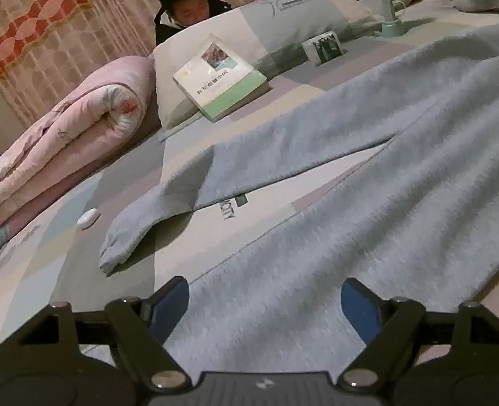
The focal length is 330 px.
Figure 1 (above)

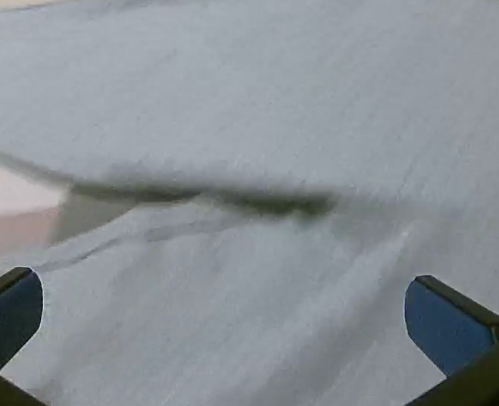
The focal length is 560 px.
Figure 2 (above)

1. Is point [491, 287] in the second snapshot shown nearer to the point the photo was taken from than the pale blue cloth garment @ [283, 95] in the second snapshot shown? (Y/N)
Y
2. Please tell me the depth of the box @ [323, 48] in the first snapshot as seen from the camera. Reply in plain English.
69.8 centimetres.
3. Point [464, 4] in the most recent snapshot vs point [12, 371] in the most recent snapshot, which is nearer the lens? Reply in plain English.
Point [12, 371] in the most recent snapshot is in front.
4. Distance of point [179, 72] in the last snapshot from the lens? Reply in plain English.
Around 37.3 centimetres.
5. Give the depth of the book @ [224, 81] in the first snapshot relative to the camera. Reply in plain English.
I'd say 77.1 centimetres.
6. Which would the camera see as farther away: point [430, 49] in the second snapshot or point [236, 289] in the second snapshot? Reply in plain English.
Point [430, 49] in the second snapshot lies farther out.
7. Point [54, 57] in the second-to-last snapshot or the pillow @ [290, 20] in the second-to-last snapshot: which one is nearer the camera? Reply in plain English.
The pillow @ [290, 20] in the second-to-last snapshot is closer.
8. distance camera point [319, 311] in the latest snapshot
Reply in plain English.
Looks like 22.2 centimetres.
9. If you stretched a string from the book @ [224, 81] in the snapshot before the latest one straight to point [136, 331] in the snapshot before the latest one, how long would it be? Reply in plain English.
Close to 76.7 centimetres.
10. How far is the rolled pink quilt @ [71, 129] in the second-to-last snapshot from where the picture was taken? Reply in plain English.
90.2 centimetres or so.
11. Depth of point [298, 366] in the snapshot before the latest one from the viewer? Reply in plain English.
It's roughly 19.7 centimetres from the lens.
